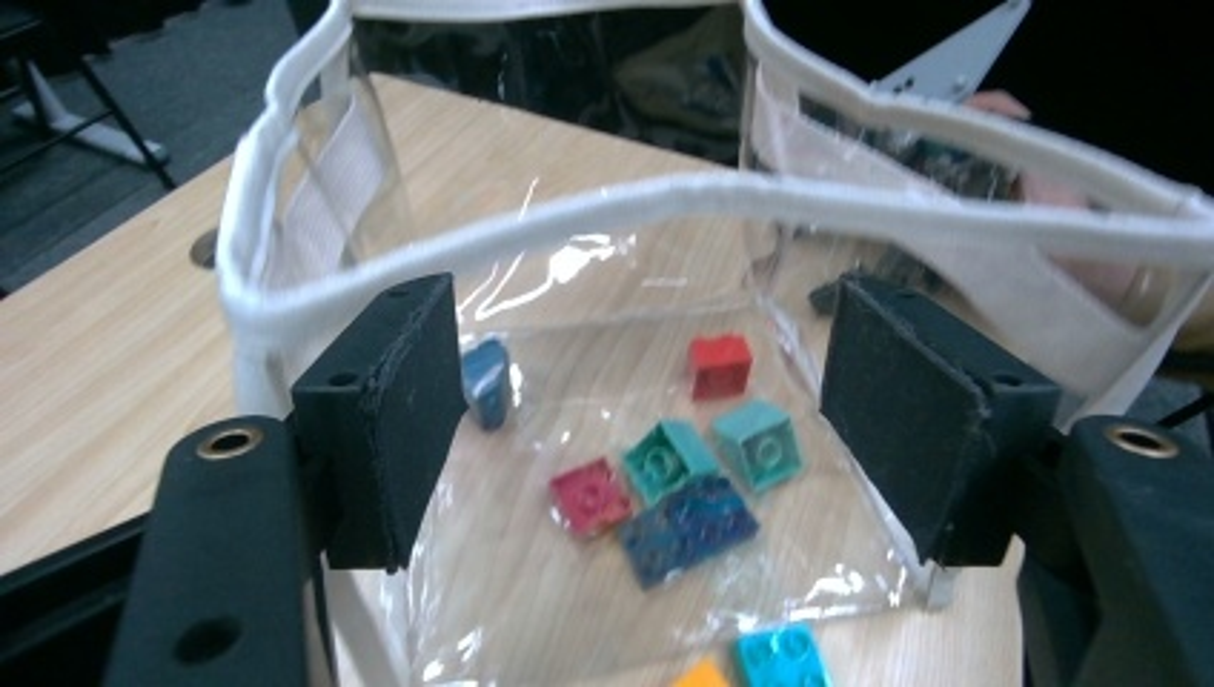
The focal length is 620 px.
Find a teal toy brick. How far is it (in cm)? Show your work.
Pixel: (751, 430)
Edge pixels: (741, 408), (779, 482)
Span in the image = sqrt((779 - 741)^2 + (482 - 408)^2) = 83 px
Physical span ≈ 4.2 cm
Depth = focal length * physical span / span in the image = 620 * 4.2 / 83 = 31.4 cm
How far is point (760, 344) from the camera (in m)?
0.39
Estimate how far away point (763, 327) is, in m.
0.40
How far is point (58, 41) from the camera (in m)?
1.34
